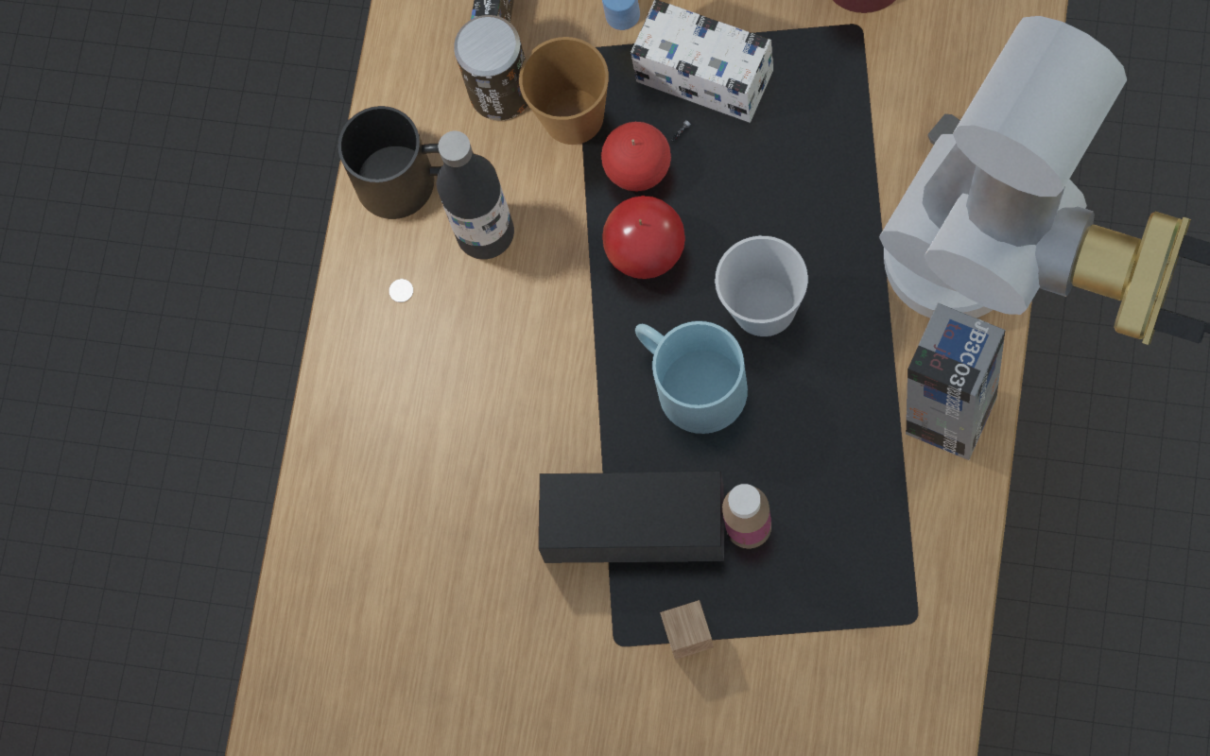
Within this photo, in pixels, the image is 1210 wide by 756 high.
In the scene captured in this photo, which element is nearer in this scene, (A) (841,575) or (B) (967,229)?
(B) (967,229)

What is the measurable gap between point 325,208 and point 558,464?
93.6 centimetres

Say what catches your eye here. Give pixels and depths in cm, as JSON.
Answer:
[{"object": "cup", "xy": [762, 283], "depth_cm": 297.5}]

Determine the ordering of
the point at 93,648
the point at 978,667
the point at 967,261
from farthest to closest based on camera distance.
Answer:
the point at 93,648 → the point at 978,667 → the point at 967,261

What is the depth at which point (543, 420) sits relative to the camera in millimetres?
2957

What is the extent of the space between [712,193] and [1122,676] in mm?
883

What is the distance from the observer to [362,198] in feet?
9.876

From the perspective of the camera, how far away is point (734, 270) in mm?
2937

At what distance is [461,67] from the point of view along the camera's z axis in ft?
9.695

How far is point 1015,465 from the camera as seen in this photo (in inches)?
141.48

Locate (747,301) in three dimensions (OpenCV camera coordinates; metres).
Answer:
(0.142, -0.076, 2.971)

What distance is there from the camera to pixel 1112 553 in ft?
11.649

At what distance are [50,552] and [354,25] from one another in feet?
2.556

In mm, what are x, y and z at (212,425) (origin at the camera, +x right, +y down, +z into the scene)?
(-487, 59, 3698)

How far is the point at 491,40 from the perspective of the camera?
9.688ft

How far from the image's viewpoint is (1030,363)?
363.1cm

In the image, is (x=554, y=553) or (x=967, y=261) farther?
(x=554, y=553)

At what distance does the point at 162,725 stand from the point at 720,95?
1.123 metres
